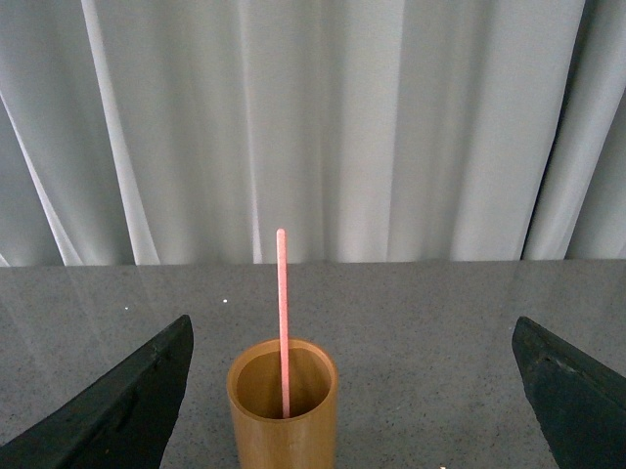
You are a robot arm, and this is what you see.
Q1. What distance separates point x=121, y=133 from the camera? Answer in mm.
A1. 519 mm

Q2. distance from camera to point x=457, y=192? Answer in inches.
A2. 24.4 in

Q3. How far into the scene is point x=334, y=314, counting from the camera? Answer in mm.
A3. 545 mm

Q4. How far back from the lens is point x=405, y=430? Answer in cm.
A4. 39.1 cm

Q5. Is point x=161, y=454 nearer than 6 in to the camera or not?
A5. yes

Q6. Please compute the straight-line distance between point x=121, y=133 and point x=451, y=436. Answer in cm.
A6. 53.8 cm

